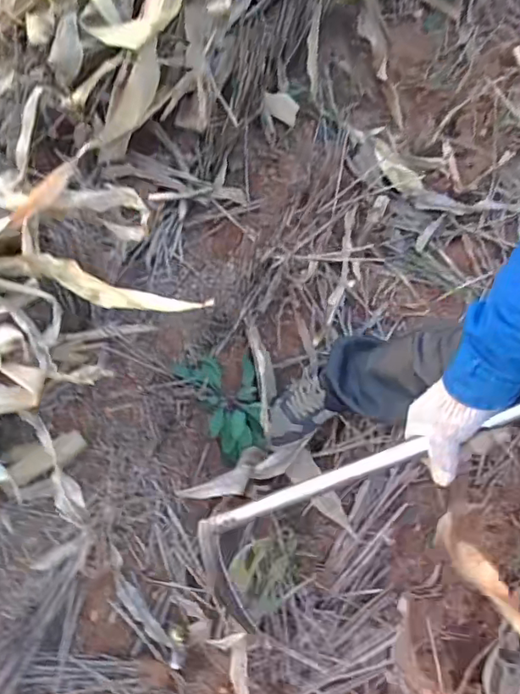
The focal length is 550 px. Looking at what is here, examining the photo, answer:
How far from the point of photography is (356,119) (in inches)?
60.49

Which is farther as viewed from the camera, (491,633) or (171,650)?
(491,633)

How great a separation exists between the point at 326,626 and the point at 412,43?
160.1 centimetres

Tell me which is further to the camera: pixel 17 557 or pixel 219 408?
pixel 219 408

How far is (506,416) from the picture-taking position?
613mm

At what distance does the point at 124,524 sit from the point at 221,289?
1.740 ft

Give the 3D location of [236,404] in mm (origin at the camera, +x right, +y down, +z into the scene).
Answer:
(-50, 119, 1109)

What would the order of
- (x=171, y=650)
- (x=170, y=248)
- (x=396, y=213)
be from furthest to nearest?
(x=396, y=213)
(x=170, y=248)
(x=171, y=650)

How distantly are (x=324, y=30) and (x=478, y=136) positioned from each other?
1.623 feet

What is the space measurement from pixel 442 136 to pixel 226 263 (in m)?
0.71

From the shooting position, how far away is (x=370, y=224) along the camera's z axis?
139.2 cm

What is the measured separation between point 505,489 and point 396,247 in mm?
647

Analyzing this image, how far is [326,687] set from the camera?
94.6 centimetres

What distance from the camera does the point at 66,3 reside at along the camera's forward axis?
1.12 metres

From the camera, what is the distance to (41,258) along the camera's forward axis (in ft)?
2.85

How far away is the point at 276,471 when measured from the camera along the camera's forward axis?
1.04 m

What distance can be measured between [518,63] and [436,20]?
271mm

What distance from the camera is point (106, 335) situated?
1.04 metres

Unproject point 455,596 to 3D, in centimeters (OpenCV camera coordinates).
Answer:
(40.5, 52.2, 114.8)

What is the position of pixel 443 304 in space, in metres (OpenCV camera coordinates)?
(0.427, -0.095, 1.346)

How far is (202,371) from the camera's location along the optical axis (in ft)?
3.67

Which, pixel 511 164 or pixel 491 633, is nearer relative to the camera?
pixel 491 633

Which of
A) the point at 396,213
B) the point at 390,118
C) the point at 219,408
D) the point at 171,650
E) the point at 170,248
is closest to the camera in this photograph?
the point at 171,650
